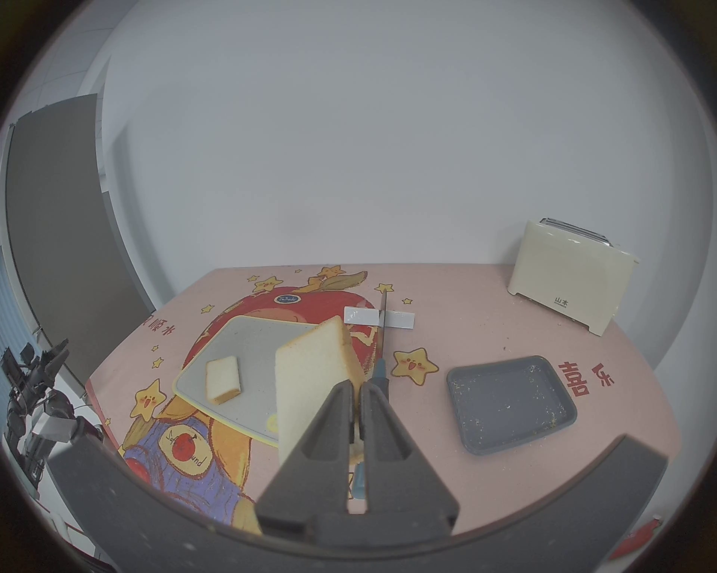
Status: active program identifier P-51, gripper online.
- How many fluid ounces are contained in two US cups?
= 16 fluid ounces
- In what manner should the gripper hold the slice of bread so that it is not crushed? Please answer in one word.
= Gently
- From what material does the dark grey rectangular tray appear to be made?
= The dark grey tray appears to be made of plastic.
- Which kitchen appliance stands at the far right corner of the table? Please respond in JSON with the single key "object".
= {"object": "toaster"}
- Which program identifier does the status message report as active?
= The active program identifier is P-51.
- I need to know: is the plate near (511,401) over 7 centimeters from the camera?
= Yep
